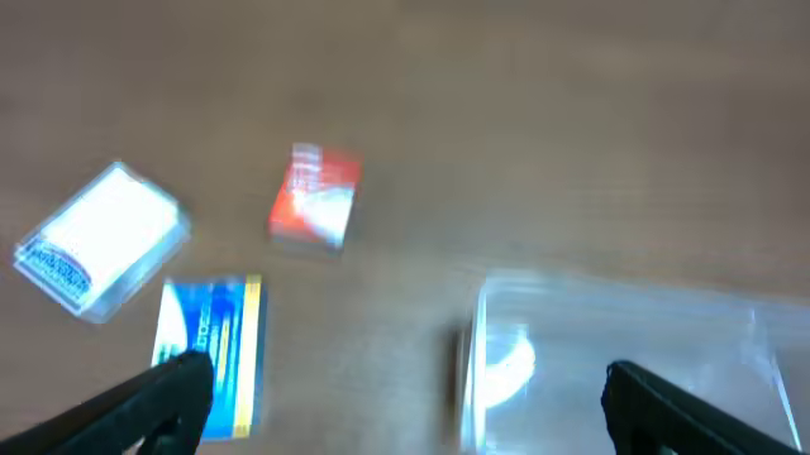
**Question:** How much reach is still needed along the approach axis to get level with the red carton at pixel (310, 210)? Give it in m.
**Answer:** approximately 0.275 m

**Question:** Gripper needs to go left or right to reach the red carton?
**Answer:** left

